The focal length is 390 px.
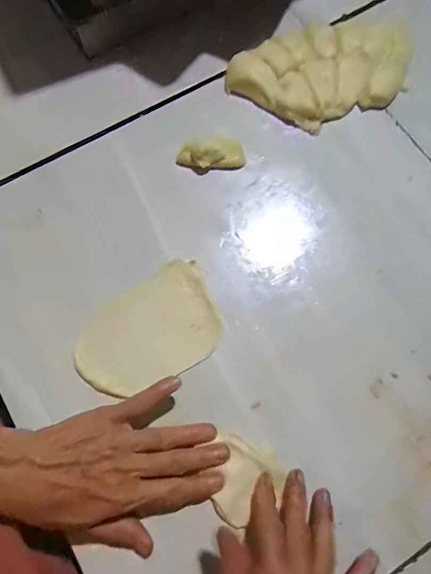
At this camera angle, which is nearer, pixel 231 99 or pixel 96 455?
pixel 96 455

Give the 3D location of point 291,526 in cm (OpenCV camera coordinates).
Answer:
(5.9, 18.8, 30.9)

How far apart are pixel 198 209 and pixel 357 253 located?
0.639ft

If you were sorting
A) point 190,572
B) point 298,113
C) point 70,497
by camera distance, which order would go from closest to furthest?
point 70,497
point 190,572
point 298,113

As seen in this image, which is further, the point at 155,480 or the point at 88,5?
the point at 88,5

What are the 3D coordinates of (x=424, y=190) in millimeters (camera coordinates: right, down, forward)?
(227, -106, 429)

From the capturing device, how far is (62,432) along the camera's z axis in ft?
0.984

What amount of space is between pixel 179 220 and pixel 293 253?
14.5 cm

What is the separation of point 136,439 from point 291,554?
14.4cm

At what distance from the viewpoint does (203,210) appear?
46.9 centimetres

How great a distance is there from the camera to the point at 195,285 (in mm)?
385

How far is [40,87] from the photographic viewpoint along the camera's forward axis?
453 mm

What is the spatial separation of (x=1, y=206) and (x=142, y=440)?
28.0 centimetres

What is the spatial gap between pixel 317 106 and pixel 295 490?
0.389 meters

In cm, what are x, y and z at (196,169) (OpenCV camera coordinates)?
(-2.1, -12.7, 42.7)

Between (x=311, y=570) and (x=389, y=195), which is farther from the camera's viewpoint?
(x=389, y=195)

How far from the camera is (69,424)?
1.005 ft

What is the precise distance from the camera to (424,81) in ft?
1.518

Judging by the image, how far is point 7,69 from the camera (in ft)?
1.328

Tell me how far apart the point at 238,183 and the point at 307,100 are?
11.7 cm

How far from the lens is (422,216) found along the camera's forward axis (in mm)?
434

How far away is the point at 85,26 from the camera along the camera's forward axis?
41.3 cm

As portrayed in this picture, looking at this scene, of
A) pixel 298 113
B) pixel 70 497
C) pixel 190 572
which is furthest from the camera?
pixel 298 113
